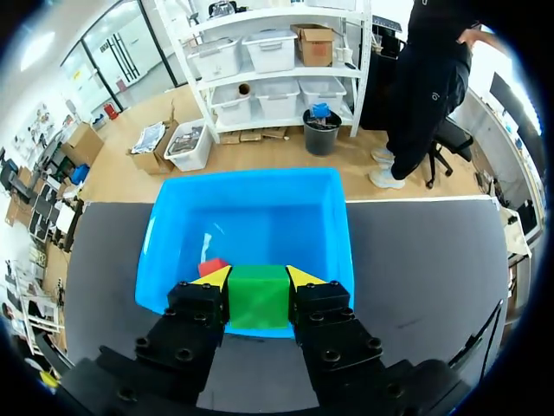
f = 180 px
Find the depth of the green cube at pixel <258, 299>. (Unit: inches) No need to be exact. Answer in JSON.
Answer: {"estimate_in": 4}
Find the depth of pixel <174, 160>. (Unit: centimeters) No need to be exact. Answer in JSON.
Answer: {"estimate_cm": 122}
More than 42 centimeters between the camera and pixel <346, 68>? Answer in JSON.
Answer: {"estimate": true}
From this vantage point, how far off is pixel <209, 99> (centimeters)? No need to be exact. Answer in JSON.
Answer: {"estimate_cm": 117}
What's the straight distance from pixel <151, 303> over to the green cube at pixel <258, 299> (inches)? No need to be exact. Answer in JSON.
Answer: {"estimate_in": 6}
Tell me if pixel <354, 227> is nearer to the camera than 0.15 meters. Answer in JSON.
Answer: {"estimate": false}
